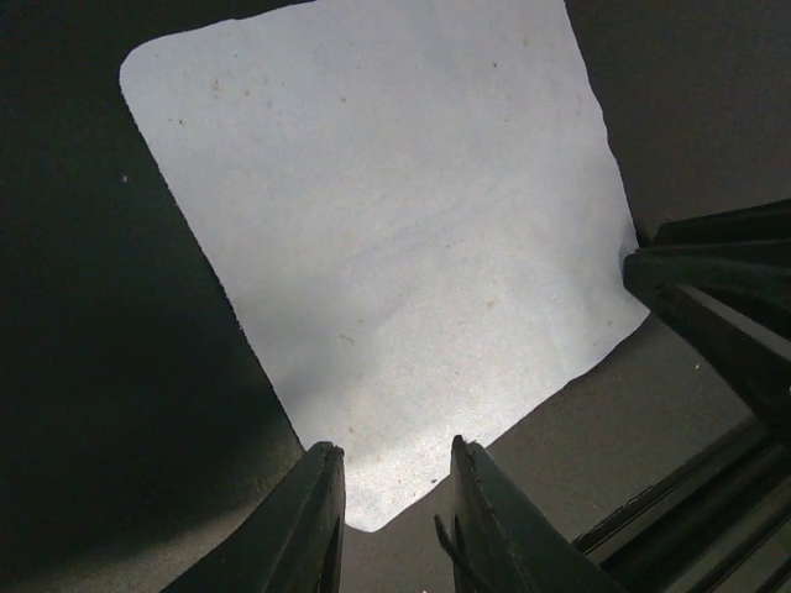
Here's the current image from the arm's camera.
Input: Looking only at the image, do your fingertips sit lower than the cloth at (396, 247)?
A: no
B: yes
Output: B
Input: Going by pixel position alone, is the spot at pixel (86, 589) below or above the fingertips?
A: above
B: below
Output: B
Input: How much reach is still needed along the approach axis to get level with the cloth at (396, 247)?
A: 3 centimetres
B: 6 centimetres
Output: B
